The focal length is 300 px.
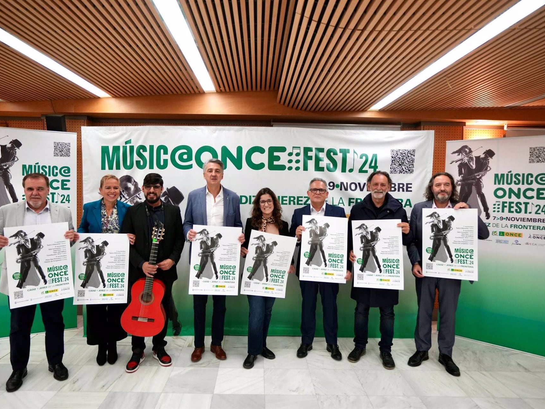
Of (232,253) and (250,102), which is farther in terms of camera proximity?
(250,102)

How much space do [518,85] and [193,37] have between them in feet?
13.1

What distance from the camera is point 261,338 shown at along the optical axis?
3.29 m

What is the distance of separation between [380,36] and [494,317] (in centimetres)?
376

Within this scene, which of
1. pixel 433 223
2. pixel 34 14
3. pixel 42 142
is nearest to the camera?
pixel 34 14

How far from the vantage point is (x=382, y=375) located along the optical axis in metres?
3.14

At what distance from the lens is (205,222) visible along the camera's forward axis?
3.32 metres

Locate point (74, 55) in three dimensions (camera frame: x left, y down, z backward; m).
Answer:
(2.16, -1.62, -3.23)

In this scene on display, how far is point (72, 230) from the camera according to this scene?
9.52 ft

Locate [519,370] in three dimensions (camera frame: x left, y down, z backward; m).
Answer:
(-2.71, 1.83, -3.43)

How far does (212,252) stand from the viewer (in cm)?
316

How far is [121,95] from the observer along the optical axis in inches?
180

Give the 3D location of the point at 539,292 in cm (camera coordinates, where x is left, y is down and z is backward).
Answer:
(-325, 107, -382)

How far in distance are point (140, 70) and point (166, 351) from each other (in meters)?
3.38

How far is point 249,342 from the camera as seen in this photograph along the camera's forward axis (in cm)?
322

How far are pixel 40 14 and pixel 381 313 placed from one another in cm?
429

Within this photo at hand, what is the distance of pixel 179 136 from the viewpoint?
13.0ft

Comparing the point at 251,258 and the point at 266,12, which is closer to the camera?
the point at 266,12

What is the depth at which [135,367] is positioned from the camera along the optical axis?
120 inches

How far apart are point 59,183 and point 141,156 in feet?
3.84

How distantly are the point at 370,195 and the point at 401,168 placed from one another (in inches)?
40.7

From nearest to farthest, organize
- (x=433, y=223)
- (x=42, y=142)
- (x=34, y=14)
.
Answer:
(x=34, y=14) → (x=433, y=223) → (x=42, y=142)
